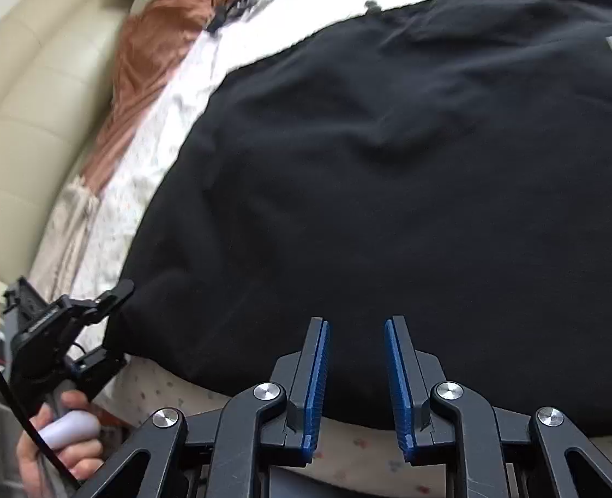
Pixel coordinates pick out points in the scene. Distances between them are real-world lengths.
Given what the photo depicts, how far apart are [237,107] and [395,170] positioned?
0.206m

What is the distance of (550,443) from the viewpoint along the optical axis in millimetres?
50

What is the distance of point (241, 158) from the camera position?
27.9 cm

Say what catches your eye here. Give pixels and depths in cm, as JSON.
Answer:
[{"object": "garment", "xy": [460, 194], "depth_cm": 16.7}]

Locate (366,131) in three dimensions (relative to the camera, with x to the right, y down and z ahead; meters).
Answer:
(0.042, -0.083, 0.227)

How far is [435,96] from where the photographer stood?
0.206 metres

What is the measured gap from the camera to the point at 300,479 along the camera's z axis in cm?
16.8

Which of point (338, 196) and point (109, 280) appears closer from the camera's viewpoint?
point (338, 196)

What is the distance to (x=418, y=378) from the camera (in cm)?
8.2

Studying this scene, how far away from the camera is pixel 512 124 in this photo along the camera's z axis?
162mm

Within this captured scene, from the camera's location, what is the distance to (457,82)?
0.199 m

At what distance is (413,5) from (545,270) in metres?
0.289

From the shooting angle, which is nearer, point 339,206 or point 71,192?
point 339,206

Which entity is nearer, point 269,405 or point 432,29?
point 269,405

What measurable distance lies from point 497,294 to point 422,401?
0.087 m

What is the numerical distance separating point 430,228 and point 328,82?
0.606ft

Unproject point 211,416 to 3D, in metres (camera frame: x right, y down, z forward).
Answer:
(-0.026, 0.042, 0.077)

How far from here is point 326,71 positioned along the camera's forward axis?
0.950 feet
